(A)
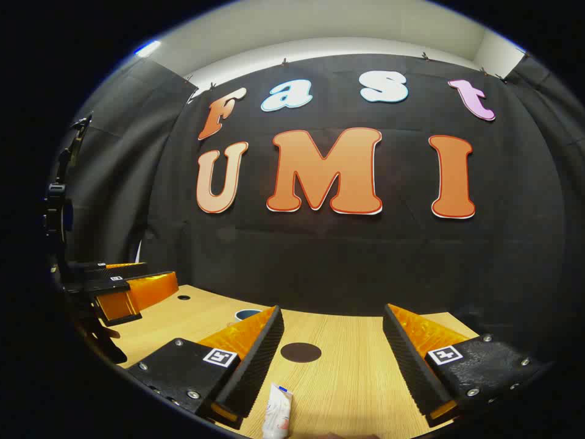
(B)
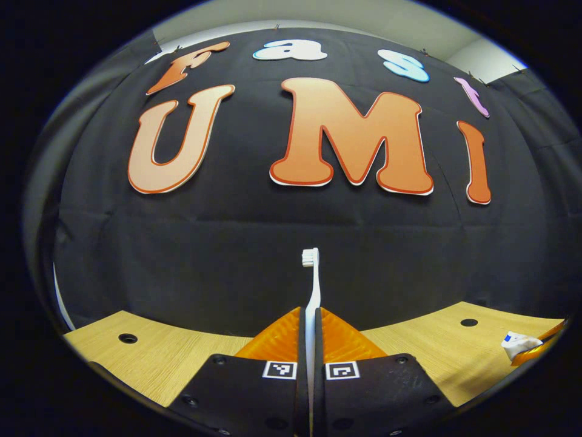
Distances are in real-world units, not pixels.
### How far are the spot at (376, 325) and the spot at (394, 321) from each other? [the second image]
6.2 cm.

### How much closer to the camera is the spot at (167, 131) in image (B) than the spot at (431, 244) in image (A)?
7.1 cm.

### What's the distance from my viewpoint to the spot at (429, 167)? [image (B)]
38.1 cm.

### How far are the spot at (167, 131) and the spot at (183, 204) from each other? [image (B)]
22.3 cm.

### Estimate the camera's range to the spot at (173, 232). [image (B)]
36.6 cm.

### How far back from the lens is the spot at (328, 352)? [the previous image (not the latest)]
33.9 cm.

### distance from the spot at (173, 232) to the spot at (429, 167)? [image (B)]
62.8 cm.

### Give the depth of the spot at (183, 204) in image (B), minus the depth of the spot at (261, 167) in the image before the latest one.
-27.0 cm.

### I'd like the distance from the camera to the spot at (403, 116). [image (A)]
45.8 cm.

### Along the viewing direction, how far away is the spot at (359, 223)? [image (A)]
50.8 cm.

